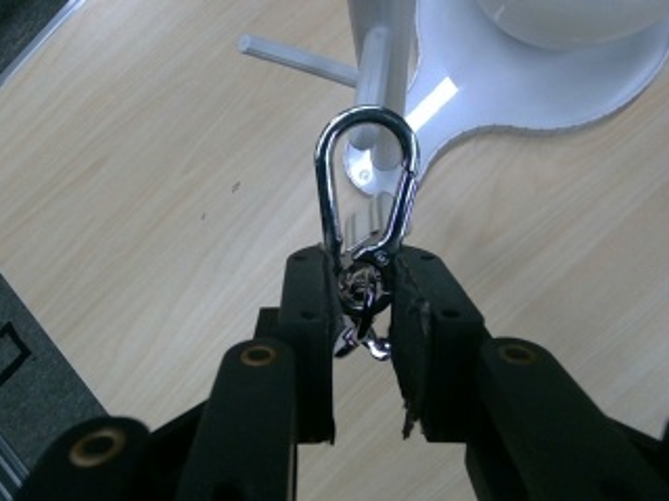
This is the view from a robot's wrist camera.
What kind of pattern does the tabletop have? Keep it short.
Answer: Light wood grain
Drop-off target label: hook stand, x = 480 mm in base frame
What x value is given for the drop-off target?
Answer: The drop-off target's x value is 480 mm.
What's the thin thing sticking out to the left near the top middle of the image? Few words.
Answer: A light grey peg
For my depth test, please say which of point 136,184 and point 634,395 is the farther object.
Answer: Point 136,184
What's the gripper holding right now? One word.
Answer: Carabiner
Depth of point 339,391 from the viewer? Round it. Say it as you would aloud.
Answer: Thirty-two centimetres
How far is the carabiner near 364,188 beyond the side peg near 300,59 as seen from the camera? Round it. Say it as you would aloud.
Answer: Fourteen centimetres
